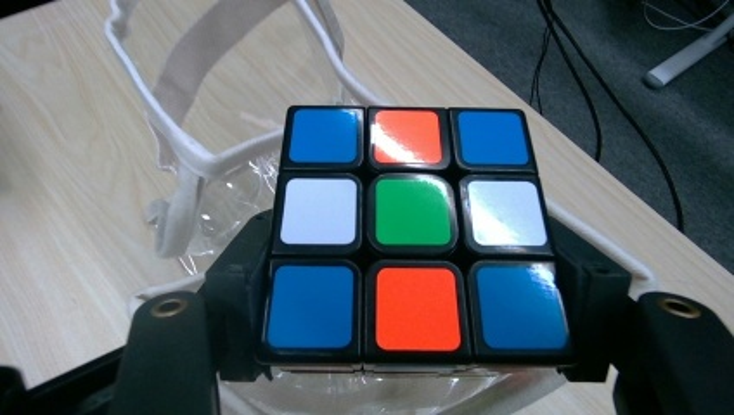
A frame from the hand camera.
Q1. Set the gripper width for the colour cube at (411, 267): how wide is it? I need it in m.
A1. About 0.057m.

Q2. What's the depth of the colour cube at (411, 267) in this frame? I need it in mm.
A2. About 73mm.

